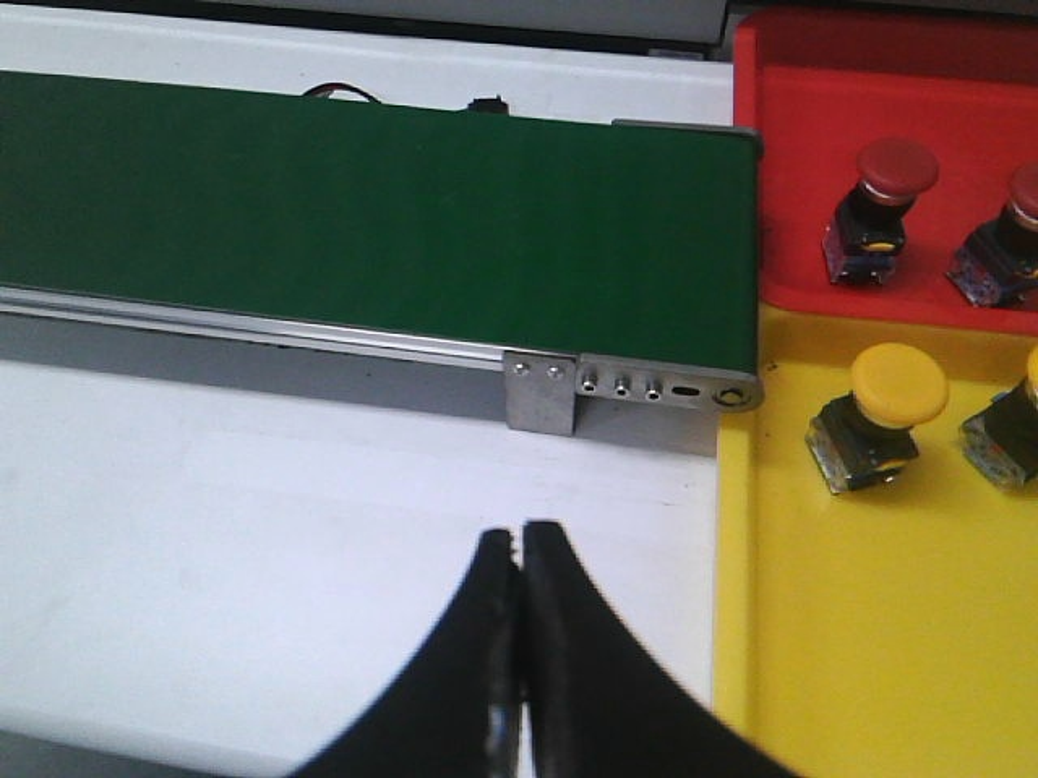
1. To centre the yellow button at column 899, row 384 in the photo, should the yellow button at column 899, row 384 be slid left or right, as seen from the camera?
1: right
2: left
2
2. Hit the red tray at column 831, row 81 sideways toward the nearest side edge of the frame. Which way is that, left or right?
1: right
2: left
1
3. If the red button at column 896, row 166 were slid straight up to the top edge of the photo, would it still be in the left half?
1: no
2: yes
1
